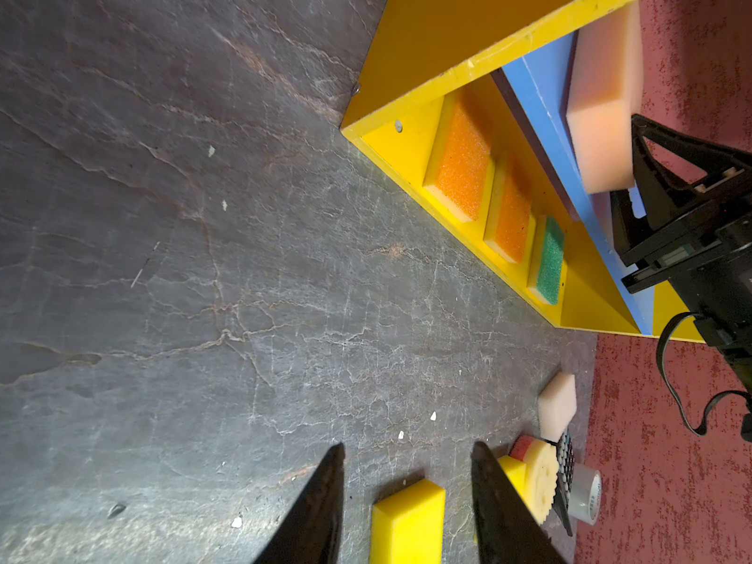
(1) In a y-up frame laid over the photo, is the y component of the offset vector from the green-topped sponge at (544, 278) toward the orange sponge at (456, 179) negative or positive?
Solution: positive
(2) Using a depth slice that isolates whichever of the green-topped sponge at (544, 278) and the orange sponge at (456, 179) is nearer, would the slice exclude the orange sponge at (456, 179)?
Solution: no
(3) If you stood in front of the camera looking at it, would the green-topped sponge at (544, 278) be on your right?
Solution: no
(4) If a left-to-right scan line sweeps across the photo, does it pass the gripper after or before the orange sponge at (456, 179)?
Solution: before
